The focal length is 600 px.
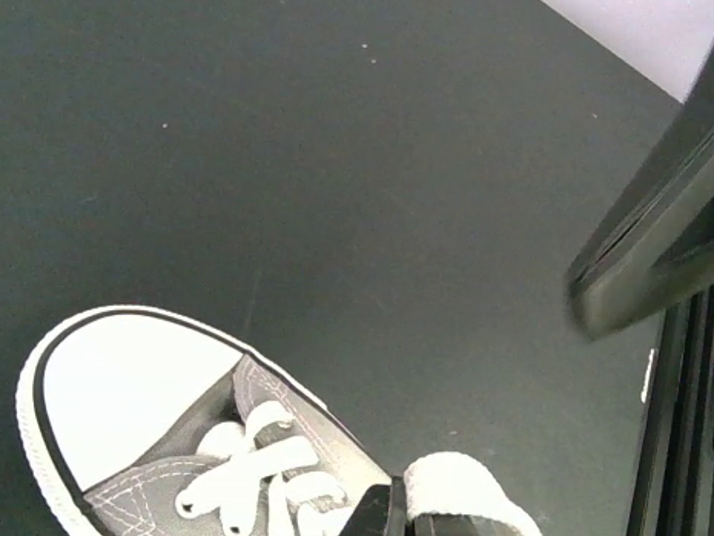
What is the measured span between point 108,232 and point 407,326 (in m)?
0.15

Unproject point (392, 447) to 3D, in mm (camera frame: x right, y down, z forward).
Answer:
(16, 82, 267)

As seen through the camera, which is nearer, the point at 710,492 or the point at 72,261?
the point at 72,261

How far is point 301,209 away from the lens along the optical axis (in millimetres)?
324

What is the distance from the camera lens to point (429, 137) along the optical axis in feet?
1.29

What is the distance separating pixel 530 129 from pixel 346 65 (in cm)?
14.2

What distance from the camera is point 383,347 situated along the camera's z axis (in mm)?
295

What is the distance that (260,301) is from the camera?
0.29m

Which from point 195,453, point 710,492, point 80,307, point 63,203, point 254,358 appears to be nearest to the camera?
point 195,453

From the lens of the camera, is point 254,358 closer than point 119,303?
Yes

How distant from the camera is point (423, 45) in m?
0.45

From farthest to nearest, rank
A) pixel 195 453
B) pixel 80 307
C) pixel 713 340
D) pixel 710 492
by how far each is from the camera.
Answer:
pixel 713 340
pixel 710 492
pixel 80 307
pixel 195 453

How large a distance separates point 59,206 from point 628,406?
310 mm

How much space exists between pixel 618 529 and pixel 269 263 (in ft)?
0.72

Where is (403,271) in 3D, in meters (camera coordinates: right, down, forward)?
(0.025, 0.002, 0.325)

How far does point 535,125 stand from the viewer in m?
0.45

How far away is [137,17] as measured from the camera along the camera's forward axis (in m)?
0.36

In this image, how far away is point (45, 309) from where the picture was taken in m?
0.25

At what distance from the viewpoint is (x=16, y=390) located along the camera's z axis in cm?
23.0

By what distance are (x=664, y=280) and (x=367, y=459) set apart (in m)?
0.15

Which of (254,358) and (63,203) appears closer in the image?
(254,358)

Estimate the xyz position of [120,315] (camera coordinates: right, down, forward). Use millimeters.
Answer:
(-84, 17, 220)

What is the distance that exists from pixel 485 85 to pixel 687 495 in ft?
1.01
